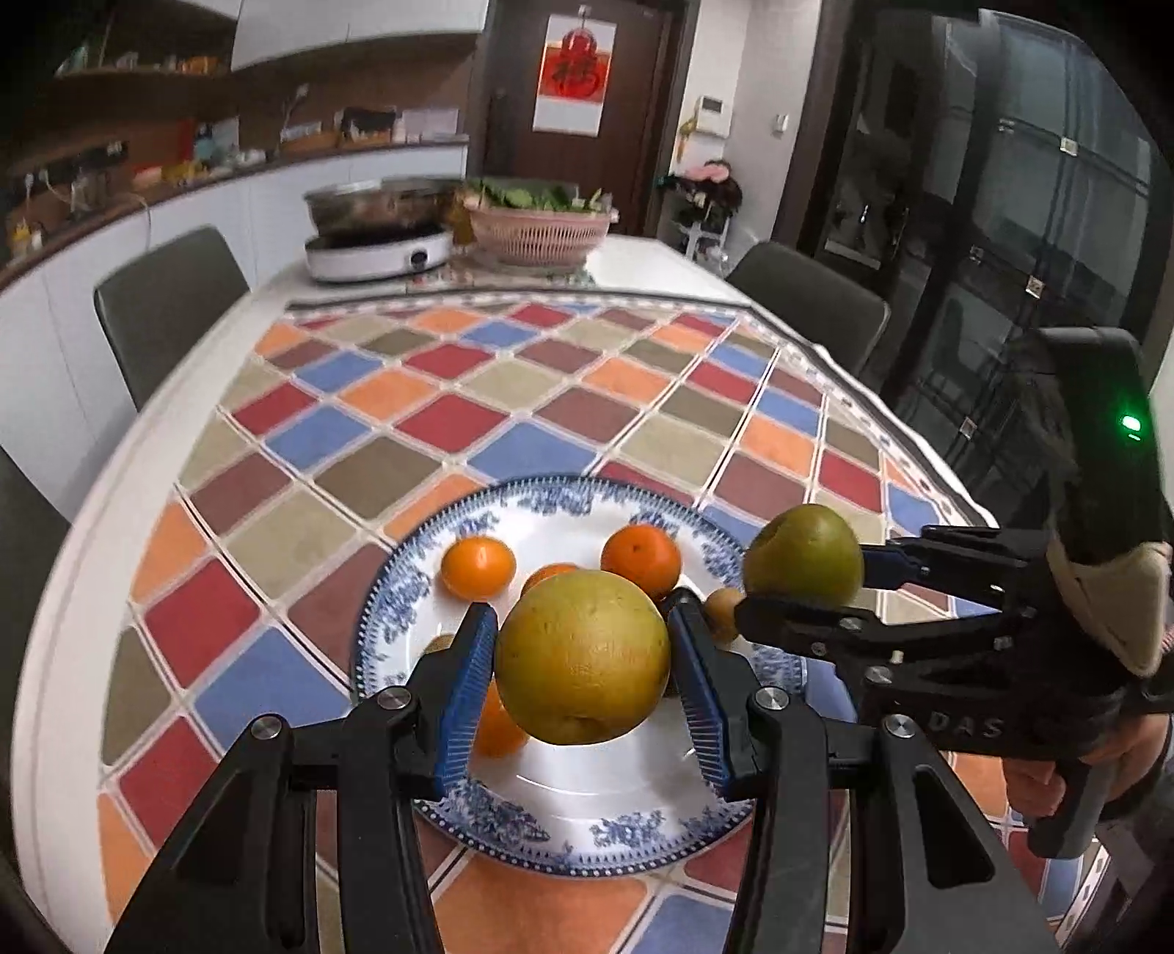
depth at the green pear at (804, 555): 0.14 meters
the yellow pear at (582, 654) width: 0.04 meters
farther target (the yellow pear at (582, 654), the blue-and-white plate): the blue-and-white plate
